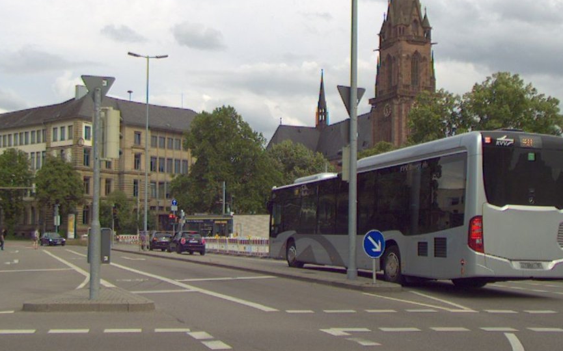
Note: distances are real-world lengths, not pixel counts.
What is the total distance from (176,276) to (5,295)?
5.37 metres

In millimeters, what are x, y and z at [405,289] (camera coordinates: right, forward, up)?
(2470, 13225, -2231)

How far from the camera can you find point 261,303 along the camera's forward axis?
10613 mm

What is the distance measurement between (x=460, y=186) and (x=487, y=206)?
3.29 feet

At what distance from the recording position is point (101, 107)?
10760 millimetres

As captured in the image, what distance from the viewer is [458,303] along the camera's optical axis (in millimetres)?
11006

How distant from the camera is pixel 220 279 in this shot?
15470 millimetres

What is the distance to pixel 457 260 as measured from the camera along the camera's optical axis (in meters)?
12.9

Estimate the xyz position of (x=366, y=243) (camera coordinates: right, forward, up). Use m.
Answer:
(1.86, 14.42, -1.46)

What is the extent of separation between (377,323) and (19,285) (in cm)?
880

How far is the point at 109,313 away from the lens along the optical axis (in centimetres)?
891

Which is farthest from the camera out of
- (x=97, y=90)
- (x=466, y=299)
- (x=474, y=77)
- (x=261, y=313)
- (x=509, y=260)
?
(x=474, y=77)

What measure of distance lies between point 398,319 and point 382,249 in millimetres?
7198

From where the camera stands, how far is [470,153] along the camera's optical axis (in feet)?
41.9

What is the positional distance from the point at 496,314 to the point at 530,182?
3877 millimetres

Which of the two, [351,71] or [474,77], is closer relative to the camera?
[351,71]

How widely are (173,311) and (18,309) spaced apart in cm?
228

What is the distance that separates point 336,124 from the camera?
52.1 feet

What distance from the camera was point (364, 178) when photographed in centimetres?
1694

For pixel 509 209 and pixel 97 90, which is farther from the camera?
pixel 509 209

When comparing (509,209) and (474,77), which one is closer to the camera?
(509,209)

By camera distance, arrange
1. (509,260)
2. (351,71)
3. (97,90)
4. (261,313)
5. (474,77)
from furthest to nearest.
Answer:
(474,77)
(351,71)
(509,260)
(97,90)
(261,313)

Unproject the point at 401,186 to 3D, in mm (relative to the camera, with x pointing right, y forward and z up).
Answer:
(2870, 15853, -281)
